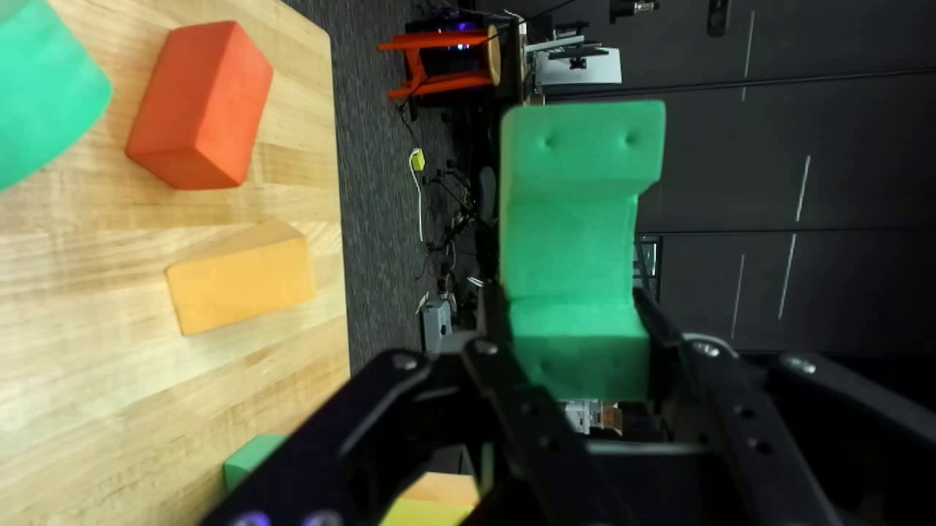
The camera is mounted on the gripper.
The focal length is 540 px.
Please work out how wide the green notched block seen at (571, 240) is. Answer: 1.5 in.
Looking at this picture, how long is the green notched block seen at (571, 240)? Answer: 3.1 in.
depth check: the red block seen at (201, 109) vs the green notched block seen at (571, 240), which is farther Answer: The red block.
